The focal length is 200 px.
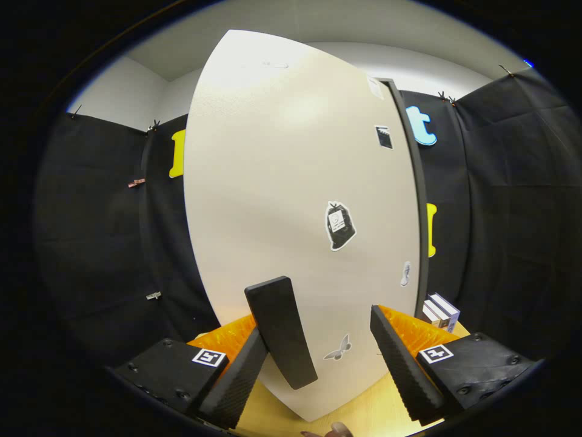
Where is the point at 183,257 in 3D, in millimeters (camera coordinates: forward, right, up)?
(846, -525, -205)

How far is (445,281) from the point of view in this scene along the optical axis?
2.259 feet

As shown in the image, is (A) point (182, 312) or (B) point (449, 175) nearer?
(B) point (449, 175)

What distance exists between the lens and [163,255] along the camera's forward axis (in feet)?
2.78

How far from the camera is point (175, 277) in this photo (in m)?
0.84

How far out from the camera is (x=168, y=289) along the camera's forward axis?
2.753 ft

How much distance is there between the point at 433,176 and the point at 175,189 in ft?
3.86

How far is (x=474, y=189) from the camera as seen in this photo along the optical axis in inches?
23.32

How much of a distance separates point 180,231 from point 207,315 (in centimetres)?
49.4

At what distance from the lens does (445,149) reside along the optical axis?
0.64m

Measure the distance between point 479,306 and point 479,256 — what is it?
29.3cm

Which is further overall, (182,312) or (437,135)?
(182,312)

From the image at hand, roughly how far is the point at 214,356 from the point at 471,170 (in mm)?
1054

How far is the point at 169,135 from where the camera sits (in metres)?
0.83

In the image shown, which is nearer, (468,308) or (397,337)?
(397,337)

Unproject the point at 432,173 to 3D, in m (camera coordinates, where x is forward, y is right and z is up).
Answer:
(0.670, 0.591, 0.233)

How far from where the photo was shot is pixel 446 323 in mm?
301
